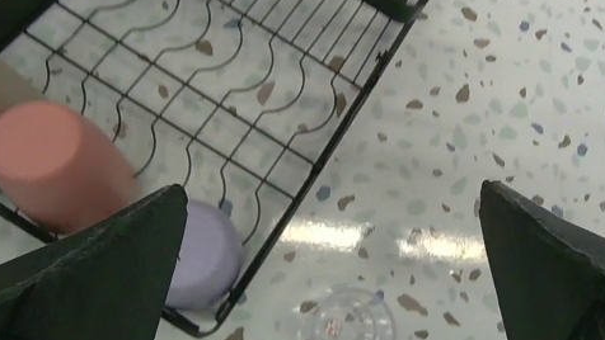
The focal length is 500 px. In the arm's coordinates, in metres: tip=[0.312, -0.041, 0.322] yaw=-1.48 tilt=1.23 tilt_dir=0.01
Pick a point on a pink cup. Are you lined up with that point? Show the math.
Pink cup: at (57, 168)
Going straight down, the gripper lands at: (266, 267)
Gap right in the image ≈ -0.135 m
Gap up in the image ≈ 0.044 m
Image right, in the arm's axes = (cos(yaw), sin(yaw)) = (cos(-1.48), sin(-1.48)) = (0.091, -0.996)
Image up, in the arm's axes = (-sin(yaw), cos(yaw)) = (0.996, 0.091)
Move = gap right * image right + gap up * image up = -0.135 * (0.091, -0.996) + 0.044 * (0.996, 0.091) = (0.032, 0.138) m
Target = tip + move = (0.312, -0.041) + (0.032, 0.138) = (0.344, 0.097) m
Distance to move = sqrt(0.032^2 + 0.138^2) = 0.142 m
Lined up (within 0.02 m)? 0.142 >= 0.02, so no
